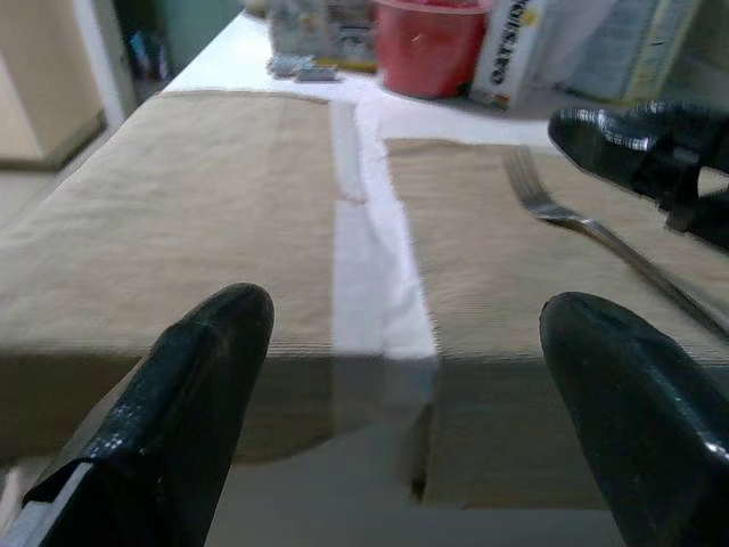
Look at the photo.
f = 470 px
Which has more distance from the camera: the spot at column 166, row 350 or the fork at pixel column 570, row 218?
Answer: the fork at pixel column 570, row 218
Distance of the fork at pixel column 570, row 218 relative to the spot at column 166, row 350 in meters?
Answer: 0.28 metres
Depth to the spot at column 238, row 418, please. Use meters.
Answer: 0.09 metres
How much is the distance from the spot at column 711, row 326 to the spot at column 340, row 381 in meters?
Answer: 0.18 metres
Of the spot at column 340, row 381 and the spot at column 553, row 310, is the latter farther from the camera? Answer yes or no.
Answer: no
Compute the depth of the spot at column 314, row 204 in camera coordinates. Use meters.
Answer: 0.29 metres
I want to know how far the spot at column 553, row 310 is from the spot at column 314, row 204. Use meters.
Answer: 0.21 metres
Hey, which is nearer the camera, the spot at column 711, row 326 or the spot at column 285, row 144?
Answer: the spot at column 711, row 326
